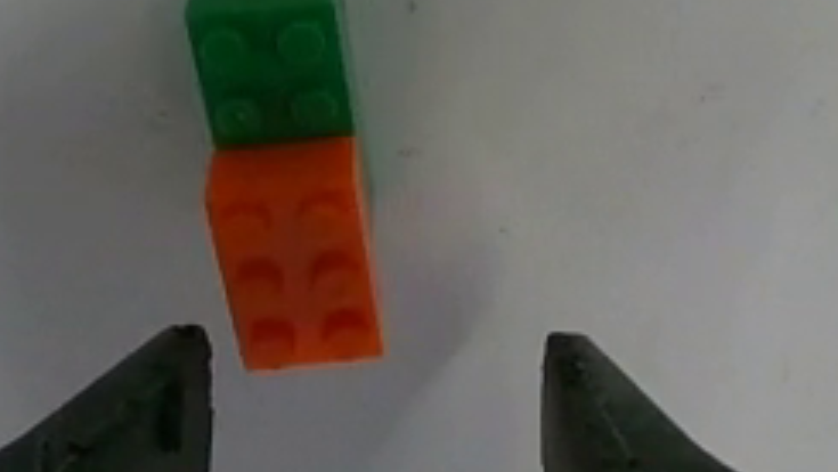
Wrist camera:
> The green brick at (265,29) stays where it is. Does the orange lego at (289,206) need to move up or down in the image to get there?
A. up
B. down
A.
> Looking at this image, is the orange lego at (289,206) too wide for a gripper whose fingers open to 0.03 metres?
A. No
B. Yes
A.
> Which way sideways should the green brick at (265,29) move so that it sits halfway across the photo horizontally?
A. left
B. right
B.
